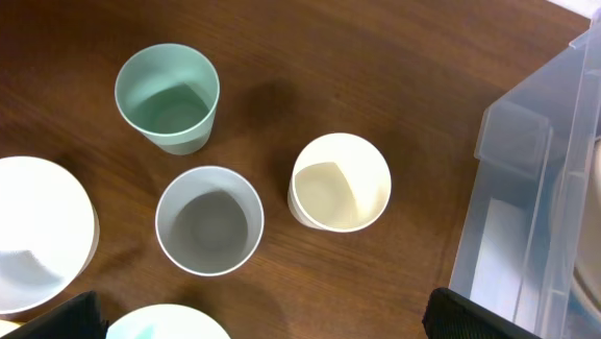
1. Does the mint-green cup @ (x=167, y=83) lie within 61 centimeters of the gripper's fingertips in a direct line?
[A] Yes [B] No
[A]
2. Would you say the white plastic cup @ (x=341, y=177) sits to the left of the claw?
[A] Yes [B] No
[B]
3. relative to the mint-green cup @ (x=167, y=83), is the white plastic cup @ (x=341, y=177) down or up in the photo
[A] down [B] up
[A]
